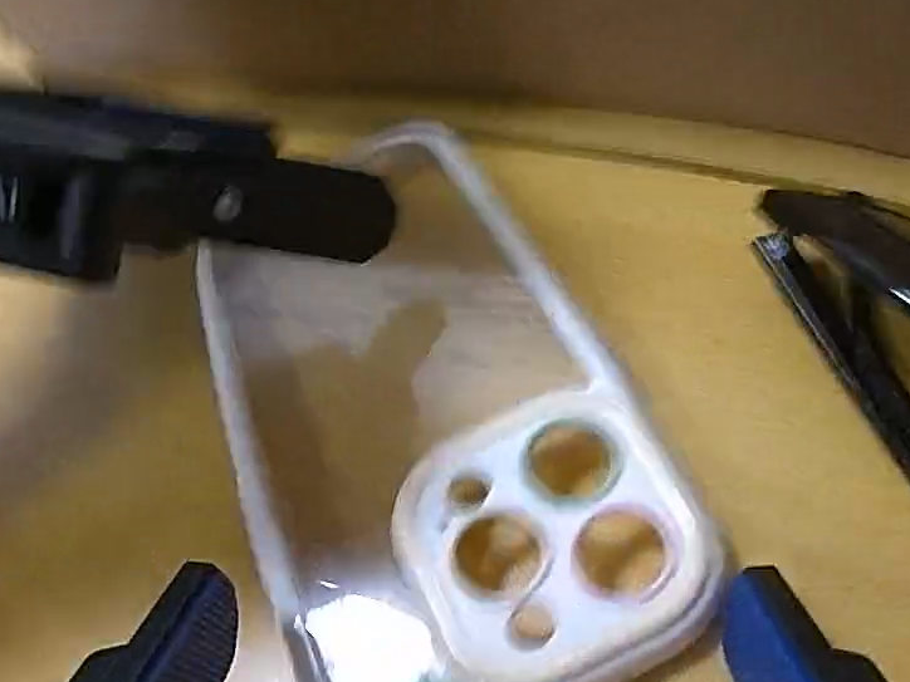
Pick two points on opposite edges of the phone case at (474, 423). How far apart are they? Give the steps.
Real size ≈ 8.0 cm
Opposite edges: (254, 552), (604, 348)
Size in pixels = sqrt((604 - 254)^2 + (552 - 348)^2) = 405 px
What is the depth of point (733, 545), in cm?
12.4
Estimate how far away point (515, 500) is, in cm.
13.1
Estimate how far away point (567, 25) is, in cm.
16.9
